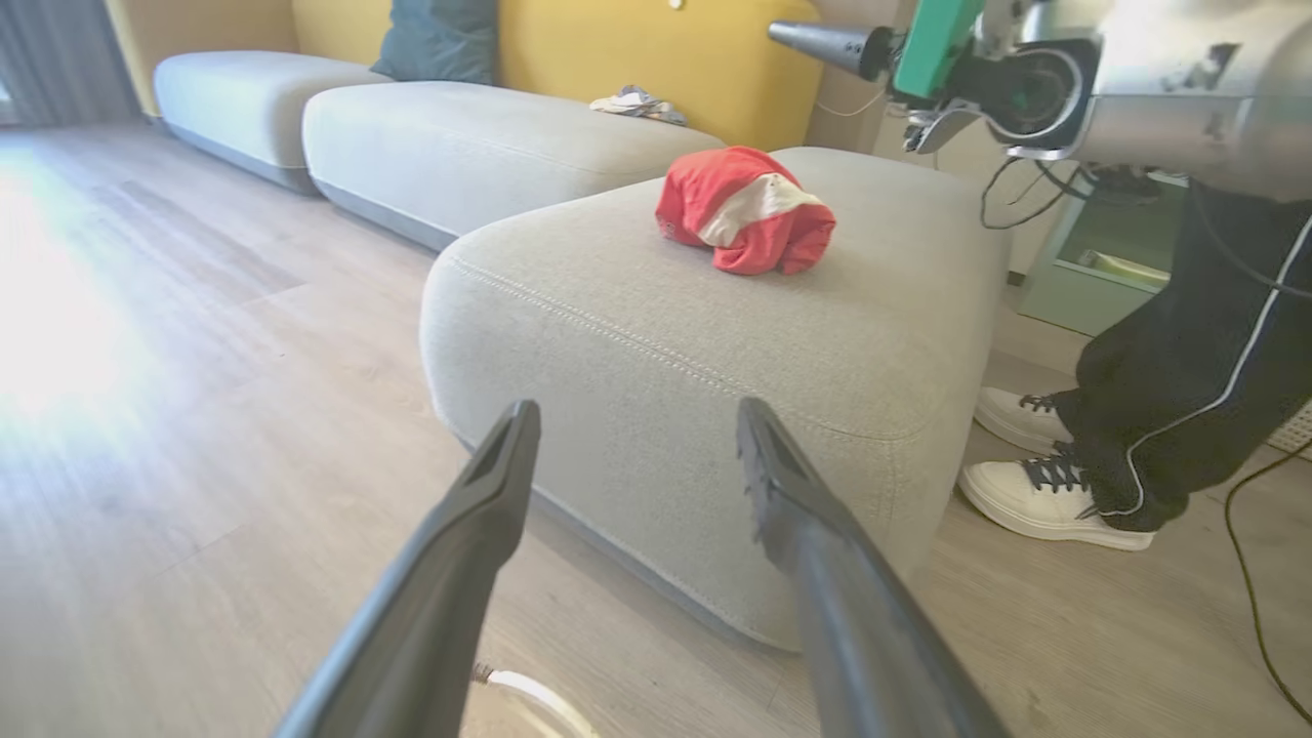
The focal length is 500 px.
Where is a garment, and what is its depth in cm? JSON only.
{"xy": [735, 206], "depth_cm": 45.2}
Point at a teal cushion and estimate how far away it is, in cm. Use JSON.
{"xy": [439, 42], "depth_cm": 154.2}
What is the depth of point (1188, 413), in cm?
57.6
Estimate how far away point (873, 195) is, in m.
0.773
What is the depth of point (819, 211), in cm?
44.1
